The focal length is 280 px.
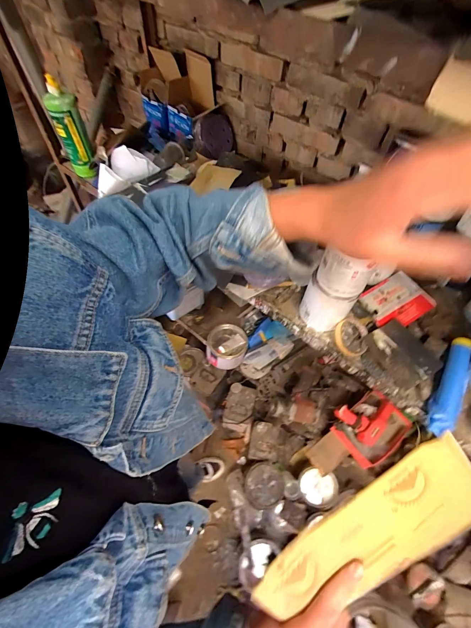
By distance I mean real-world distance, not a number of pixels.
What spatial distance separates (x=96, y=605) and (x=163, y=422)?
14.4 cm

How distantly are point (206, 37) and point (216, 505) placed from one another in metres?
1.775

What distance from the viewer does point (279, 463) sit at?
1384 mm

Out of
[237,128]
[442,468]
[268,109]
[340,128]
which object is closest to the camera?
[442,468]

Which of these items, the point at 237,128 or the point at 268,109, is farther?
the point at 237,128

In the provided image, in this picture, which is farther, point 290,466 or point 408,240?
point 290,466

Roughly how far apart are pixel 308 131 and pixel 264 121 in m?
0.173

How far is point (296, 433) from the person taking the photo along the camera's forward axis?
4.550ft

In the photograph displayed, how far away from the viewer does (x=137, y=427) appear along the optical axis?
0.289m

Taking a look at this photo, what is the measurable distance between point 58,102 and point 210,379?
3.579ft

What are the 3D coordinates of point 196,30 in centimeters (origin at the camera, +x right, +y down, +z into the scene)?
(-12.5, -91.2, 89.8)

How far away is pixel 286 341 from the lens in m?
1.105

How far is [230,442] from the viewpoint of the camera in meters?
1.394

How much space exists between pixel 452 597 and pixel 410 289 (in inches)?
47.94

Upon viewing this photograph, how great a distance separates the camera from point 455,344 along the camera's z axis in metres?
0.599

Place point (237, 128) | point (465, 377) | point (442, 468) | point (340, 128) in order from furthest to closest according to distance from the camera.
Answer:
point (237, 128)
point (340, 128)
point (465, 377)
point (442, 468)

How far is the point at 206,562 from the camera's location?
116.3 centimetres

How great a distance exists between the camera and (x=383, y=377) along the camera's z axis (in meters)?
0.597

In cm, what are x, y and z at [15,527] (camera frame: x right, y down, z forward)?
(-14.1, 13.7, 17.9)

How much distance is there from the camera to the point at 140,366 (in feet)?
0.940

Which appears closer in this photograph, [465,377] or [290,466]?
[465,377]

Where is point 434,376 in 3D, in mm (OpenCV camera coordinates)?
(442, 139, 619)

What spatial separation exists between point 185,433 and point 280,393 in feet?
2.147
